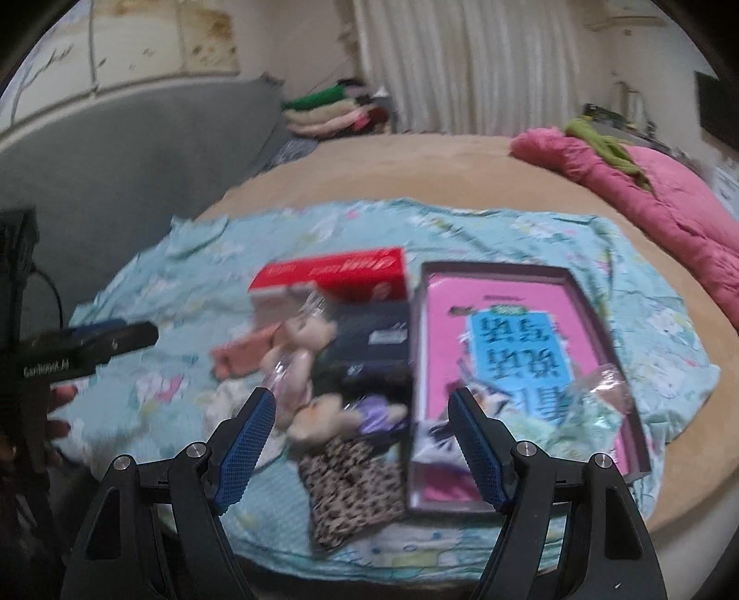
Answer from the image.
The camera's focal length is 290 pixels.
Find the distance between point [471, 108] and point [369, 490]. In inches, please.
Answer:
Straight line: 117.7 inches.
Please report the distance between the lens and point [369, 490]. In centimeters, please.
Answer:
Roughly 17.4 centimeters.
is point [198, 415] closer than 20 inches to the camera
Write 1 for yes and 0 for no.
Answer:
1
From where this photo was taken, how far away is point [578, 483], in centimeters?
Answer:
It's 5.5 centimeters away.
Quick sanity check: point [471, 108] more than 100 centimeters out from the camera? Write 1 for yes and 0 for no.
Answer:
1
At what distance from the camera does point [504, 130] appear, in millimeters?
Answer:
Point [504, 130] sits about 2141 millimeters away.
